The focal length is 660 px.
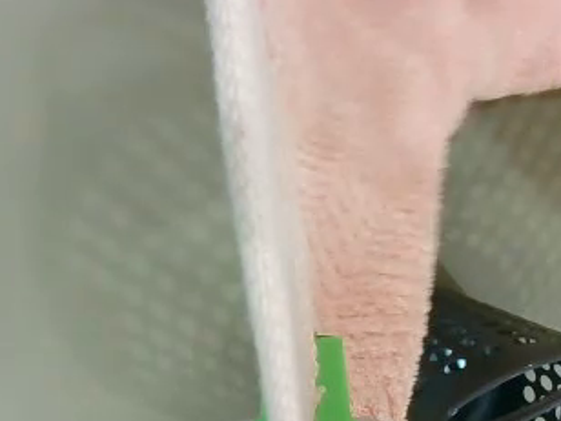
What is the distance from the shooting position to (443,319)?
0.44m

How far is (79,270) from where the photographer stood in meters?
0.47

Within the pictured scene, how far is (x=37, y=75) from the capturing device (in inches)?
17.05

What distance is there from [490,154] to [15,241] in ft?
1.24

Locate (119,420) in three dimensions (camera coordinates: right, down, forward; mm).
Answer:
(-128, 167, 498)

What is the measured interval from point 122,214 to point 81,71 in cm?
10.6

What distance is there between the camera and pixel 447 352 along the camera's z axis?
0.38m

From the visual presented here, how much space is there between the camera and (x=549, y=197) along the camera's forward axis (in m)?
0.55

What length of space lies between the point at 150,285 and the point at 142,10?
19.9 cm

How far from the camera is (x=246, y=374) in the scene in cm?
51.4

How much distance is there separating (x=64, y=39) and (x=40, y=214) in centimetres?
12.5

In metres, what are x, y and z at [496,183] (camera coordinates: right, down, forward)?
(0.180, -0.023, 0.531)

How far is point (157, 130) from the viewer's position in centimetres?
46.0

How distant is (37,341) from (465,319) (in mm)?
312

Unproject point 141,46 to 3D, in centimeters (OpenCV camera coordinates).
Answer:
(-9.7, -11.4, 44.5)

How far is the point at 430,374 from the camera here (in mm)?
359

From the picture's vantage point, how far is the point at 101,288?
0.47 metres

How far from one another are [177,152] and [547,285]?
1.143ft
